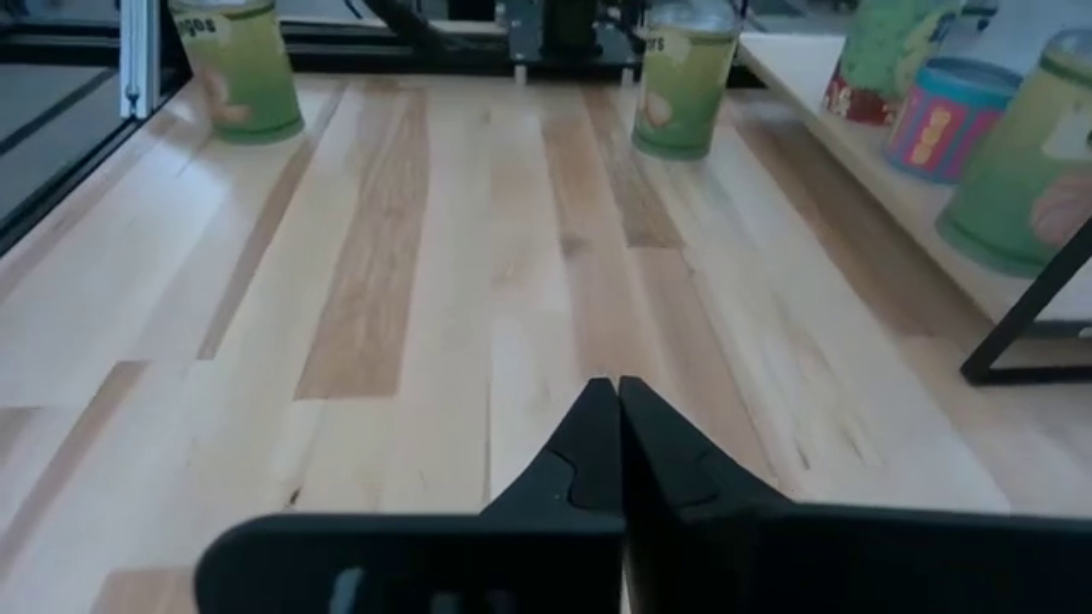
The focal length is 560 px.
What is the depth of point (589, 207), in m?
0.392
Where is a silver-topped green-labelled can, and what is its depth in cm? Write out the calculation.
Location: (229, 31)
Endpoints: (195, 78), (285, 55)
Apparent span = √((285 - 195)² + (78 - 55)²) = 93 px
True span ≈ 6.6 cm
Distance from the camera = focal length · true span / apparent span = 560 · 6.6 / 93 = 39.7 cm
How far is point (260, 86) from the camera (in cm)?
40.6
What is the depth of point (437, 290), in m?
0.317
